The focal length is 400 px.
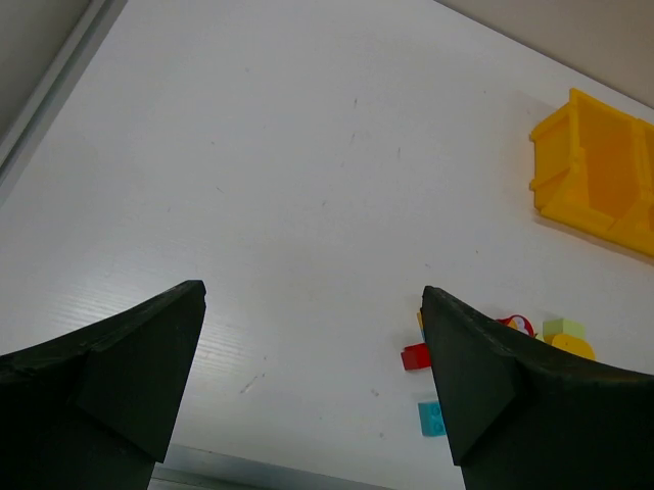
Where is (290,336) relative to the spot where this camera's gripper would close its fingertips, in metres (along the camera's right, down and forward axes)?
(-0.030, 0.071, 0.252)

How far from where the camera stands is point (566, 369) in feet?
0.234

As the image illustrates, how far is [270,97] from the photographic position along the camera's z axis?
48.4cm

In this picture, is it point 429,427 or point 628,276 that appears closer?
point 429,427

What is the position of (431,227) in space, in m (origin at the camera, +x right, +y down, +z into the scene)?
(0.129, -0.027, 0.495)

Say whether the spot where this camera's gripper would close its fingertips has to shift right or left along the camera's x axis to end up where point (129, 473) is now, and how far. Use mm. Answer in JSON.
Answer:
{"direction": "left", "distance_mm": 42}

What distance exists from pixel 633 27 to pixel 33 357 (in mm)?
850

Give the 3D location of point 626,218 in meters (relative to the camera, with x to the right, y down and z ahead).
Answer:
(0.403, -0.040, 0.533)

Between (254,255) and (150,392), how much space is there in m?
0.313

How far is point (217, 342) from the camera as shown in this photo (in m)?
0.380

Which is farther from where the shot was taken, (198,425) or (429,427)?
(429,427)

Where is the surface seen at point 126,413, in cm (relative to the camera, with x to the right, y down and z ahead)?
(-4.7, 3.9, 9.3)

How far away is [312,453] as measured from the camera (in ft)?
1.226

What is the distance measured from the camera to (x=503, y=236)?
526mm

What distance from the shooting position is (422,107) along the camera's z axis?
21.90 inches

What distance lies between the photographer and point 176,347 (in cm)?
12.3

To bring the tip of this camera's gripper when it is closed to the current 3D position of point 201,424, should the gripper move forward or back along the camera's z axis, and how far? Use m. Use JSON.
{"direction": "forward", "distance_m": 0.205}

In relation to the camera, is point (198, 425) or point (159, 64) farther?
point (159, 64)

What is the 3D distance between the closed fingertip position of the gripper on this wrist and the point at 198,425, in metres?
0.271

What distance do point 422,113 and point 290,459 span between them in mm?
455

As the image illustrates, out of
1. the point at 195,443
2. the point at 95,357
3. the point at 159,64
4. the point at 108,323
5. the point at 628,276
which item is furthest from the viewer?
the point at 628,276

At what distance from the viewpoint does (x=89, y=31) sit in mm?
450

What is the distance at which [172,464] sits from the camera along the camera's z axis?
1.116 ft

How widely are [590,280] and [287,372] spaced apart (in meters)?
0.438

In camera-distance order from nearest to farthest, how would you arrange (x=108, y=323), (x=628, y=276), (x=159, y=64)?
(x=108, y=323)
(x=159, y=64)
(x=628, y=276)

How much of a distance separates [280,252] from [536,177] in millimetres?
393

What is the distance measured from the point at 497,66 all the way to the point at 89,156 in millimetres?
597
